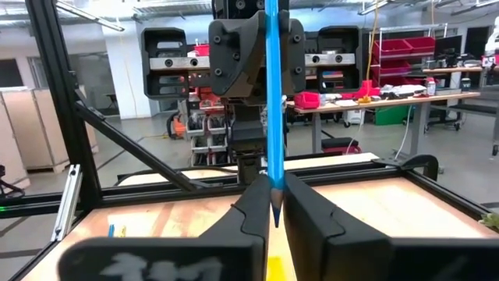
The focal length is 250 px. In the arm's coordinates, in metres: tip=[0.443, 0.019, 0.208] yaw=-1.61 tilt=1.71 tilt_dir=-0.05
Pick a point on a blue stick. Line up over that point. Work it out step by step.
Blue stick: at (274, 88)
Spot straight below the gripper: (274, 184)
Offset right in the image ≈ 0.004 m
Offset up in the image ≈ 0.009 m
Image right, in the arm's axes = (cos(yaw), sin(yaw)) = (cos(-1.61), sin(-1.61)) = (-0.039, -0.999)
Image up, in the arm's axes = (-sin(yaw), cos(yaw)) = (0.999, -0.039)
Move = offset right × image right + offset up × image up = 0.004 × (-0.039, -0.999) + 0.009 × (0.999, -0.039) = (0.009, -0.004) m
Target = tip + move = (0.443, 0.019) + (0.009, -0.004) = (0.452, 0.015) m
Distance to move = √(0.009² + (-0.004)²) = 0.010 m
Lined up to begin with (within 0.02 m)? 0.010 < 0.02, so yes
